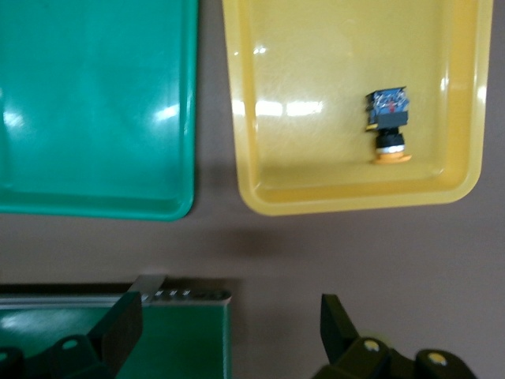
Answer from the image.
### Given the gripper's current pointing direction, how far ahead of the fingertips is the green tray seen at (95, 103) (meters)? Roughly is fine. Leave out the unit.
0.20

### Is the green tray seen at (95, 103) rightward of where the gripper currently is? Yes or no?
No

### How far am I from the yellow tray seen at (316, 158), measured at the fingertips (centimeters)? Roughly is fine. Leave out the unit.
23

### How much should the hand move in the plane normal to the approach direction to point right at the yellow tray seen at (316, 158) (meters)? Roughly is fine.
right: 0.08 / up: 0.07

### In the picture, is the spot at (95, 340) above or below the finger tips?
Below

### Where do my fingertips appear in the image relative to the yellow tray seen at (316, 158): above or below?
Below

